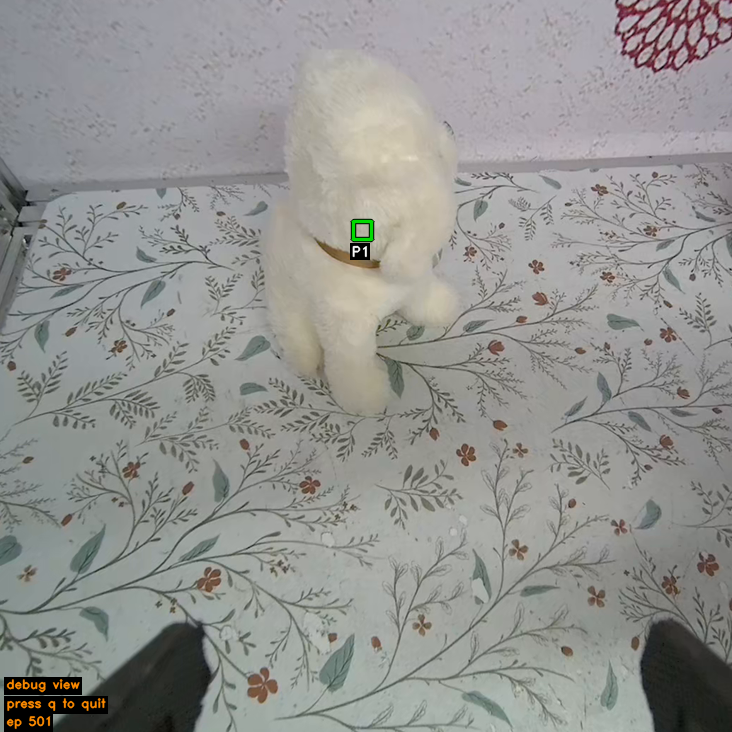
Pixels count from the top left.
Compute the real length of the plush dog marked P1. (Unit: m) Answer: 0.236
